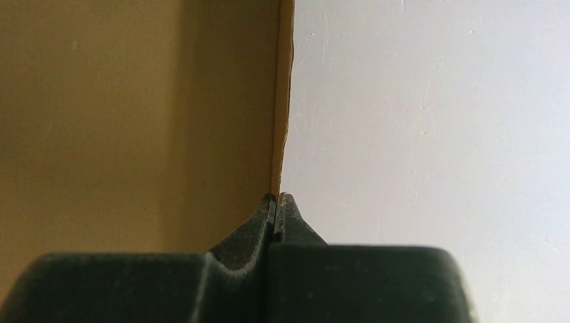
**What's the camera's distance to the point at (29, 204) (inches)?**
7.5 inches

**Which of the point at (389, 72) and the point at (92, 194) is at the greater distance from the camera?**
The point at (389, 72)

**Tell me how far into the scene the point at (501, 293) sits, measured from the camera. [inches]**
19.1 inches

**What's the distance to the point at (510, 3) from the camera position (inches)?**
17.4 inches

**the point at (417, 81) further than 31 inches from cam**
No

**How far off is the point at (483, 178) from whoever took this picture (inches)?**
18.7 inches

